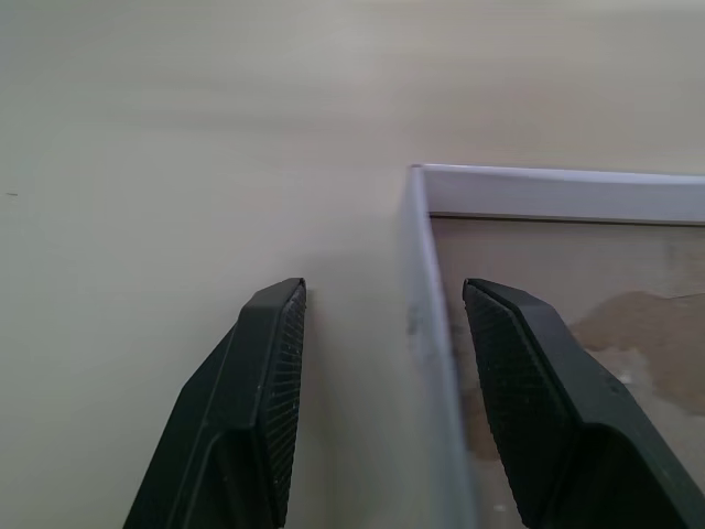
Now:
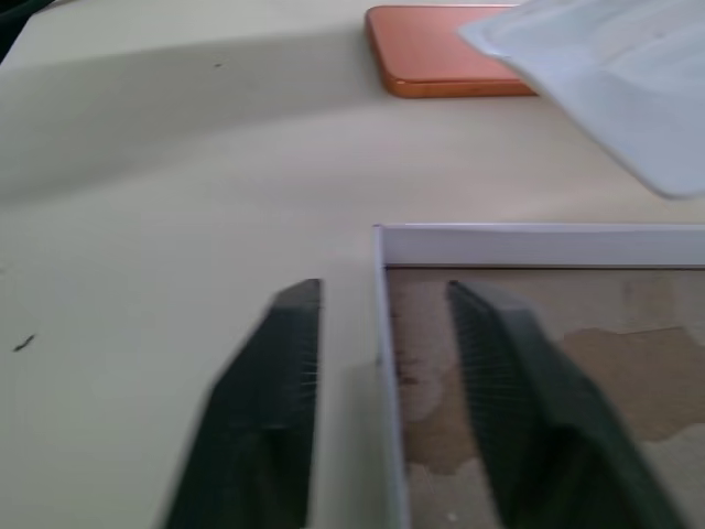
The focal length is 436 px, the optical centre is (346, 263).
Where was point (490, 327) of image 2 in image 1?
on the gripper
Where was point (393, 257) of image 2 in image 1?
moved
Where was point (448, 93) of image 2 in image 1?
out of view
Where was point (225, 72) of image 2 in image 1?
out of view
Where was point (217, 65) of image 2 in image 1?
out of view
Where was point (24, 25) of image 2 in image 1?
out of view
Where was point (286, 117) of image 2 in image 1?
out of view
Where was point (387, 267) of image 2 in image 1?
moved
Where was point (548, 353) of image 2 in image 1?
on the gripper
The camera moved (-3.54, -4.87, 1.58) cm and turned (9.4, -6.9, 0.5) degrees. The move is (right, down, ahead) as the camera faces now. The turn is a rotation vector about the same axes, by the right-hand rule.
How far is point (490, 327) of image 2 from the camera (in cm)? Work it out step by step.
Same point in image 1: it moves with the camera, so can't triangulate
Depth by eye ≈ 7.4 cm
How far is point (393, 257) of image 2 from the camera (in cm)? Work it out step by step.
Same point in image 1: it moved, so can't triangulate
Depth by eye ≈ 13.7 cm
